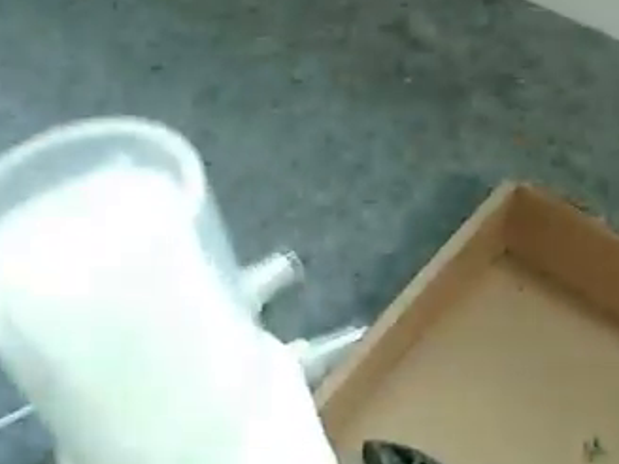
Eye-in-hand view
Q1. Along the viewing direction, how far away is the surface at <27, 427>? (Unit: cm)
A1. 31.5 cm

Q2. Give an estimate of the distance between the surface at <502, 410> and the surface at <550, 287>. (Unit: cm)
A2. 6.0 cm

Q3. Can you tell if the surface at <502, 410> is closer to the camera than the surface at <301, 223>?
A3. yes

Q4. Please estimate how far the surface at <340, 244> lies from the surface at <301, 223>. (Unit: cm)
A4. 2.0 cm

